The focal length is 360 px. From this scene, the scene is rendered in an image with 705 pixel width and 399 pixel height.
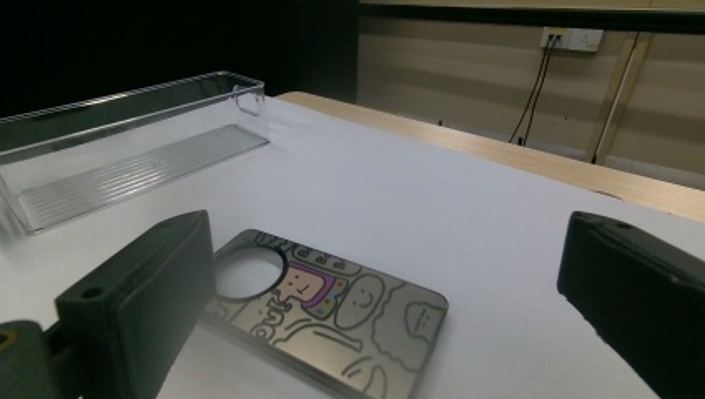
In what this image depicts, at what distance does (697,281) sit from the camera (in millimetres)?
60

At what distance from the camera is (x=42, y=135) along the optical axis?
0.357m

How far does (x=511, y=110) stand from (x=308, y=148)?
1216 millimetres

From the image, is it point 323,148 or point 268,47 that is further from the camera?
point 268,47

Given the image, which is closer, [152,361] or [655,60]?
[152,361]

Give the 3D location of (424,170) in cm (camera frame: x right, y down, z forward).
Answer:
(7.7, -3.1, 37.6)

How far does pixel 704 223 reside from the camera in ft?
0.937

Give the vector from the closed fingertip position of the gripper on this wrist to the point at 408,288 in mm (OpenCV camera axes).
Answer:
(27, 47, 114)

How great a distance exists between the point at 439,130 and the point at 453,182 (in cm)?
17.7

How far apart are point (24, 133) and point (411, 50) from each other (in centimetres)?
145.9

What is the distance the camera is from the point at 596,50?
1.153 m

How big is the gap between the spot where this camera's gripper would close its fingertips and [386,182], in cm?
25.0

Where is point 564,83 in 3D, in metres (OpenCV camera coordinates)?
(0.746, -0.408, 1.253)

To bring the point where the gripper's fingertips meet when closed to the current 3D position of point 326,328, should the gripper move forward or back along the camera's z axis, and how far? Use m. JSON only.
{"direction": "forward", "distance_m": 0.091}

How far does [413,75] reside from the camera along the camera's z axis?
5.244 feet

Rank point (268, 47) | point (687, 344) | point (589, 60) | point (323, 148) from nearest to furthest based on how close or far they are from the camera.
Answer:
point (687, 344), point (323, 148), point (268, 47), point (589, 60)

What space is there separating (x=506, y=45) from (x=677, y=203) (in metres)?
1.153

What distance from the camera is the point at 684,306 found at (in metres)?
0.061

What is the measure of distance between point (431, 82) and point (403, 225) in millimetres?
1400

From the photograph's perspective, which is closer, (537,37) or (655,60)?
(655,60)

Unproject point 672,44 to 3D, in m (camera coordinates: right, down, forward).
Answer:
(0.947, -0.461, 1.058)

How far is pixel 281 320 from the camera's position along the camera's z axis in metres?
0.210

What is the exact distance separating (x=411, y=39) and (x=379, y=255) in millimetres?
1476

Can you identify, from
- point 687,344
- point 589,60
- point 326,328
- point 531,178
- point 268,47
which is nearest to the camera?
point 687,344

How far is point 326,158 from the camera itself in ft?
1.332

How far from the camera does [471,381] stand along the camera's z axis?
18.6cm

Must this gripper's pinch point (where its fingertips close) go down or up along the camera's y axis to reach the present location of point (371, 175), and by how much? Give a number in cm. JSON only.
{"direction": "up", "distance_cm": 3.4}
